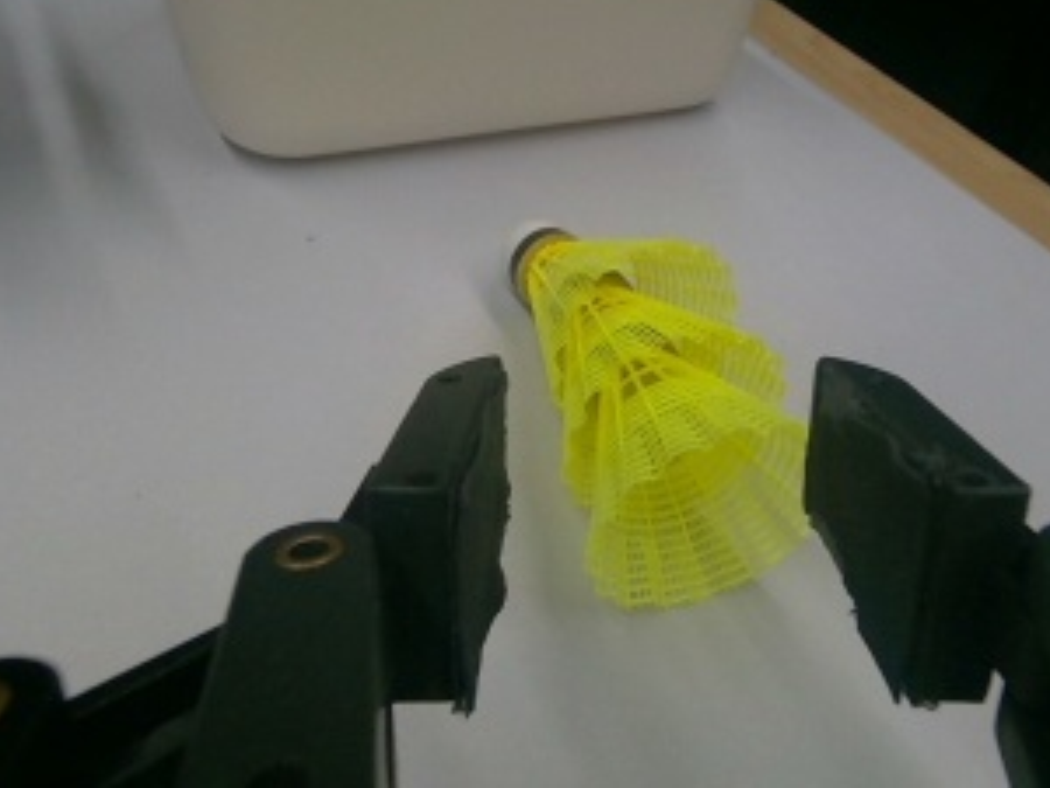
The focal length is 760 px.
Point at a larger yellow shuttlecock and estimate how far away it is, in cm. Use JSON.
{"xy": [684, 446], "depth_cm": 17.5}
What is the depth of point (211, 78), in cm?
27.1
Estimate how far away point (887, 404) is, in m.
0.088
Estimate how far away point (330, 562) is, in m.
0.066
